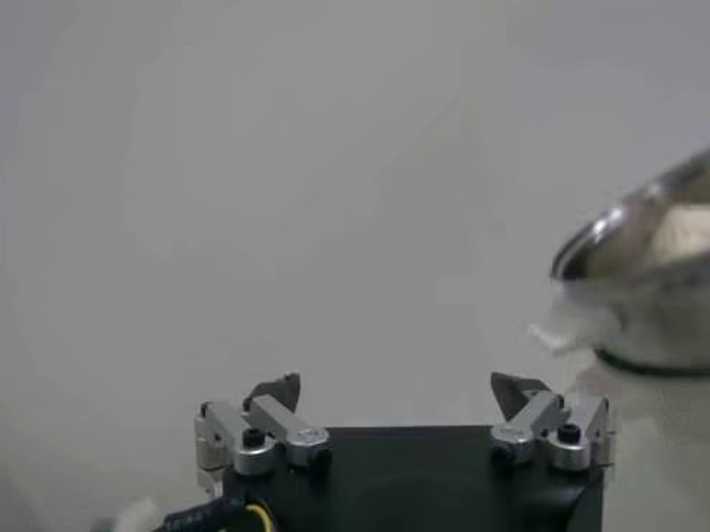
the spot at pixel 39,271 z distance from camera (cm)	69.5
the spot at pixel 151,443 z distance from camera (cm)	69.6
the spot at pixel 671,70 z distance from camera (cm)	63.7
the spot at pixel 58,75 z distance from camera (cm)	68.9
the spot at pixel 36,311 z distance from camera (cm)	69.6
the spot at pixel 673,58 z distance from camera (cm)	63.6
